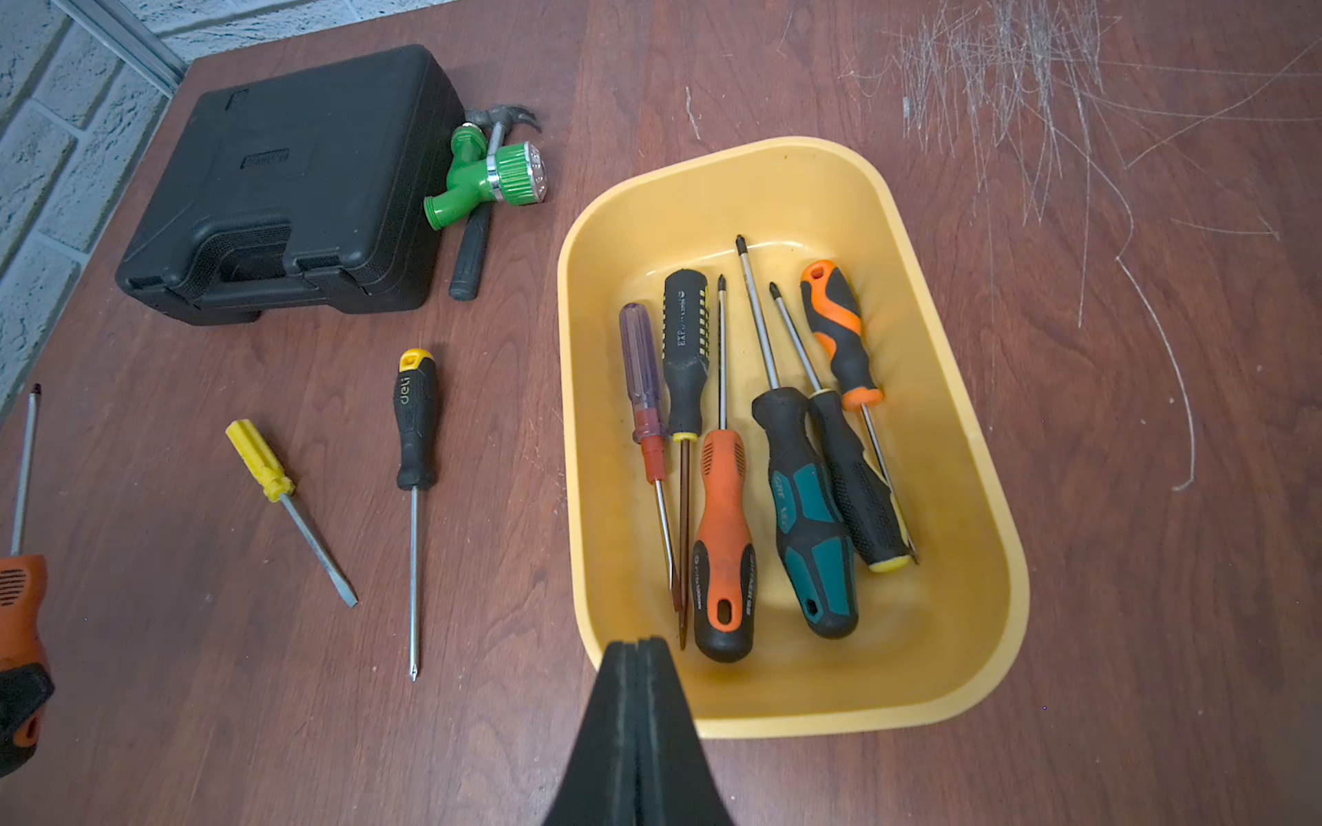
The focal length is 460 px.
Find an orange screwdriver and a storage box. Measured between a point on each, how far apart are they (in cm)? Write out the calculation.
Orange screwdriver: at (723, 552), depth ≈ 21.4 cm
Storage box: at (929, 652), depth ≈ 18.6 cm
Gap across the image ≈ 8.4 cm
Depth gap = 21.4 − 18.6 = 2.8 cm
Total distance = √(gap across the image² + depth gap²) = √(8.4² + 2.8²) = 8.9 cm
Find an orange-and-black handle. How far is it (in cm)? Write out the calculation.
Location: (828, 294)
Edges: (817, 261), (861, 408)
Span in pixels = √((861 − 817)² + (408 − 261)²) = 153 px
Physical span ≈ 8.0 cm
Distance = focal length × physical span ÷ span in pixels = 460 × 8.0 ÷ 153 = 24.1 cm
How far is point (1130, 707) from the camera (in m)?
0.19
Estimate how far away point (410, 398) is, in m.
0.29
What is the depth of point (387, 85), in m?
0.34
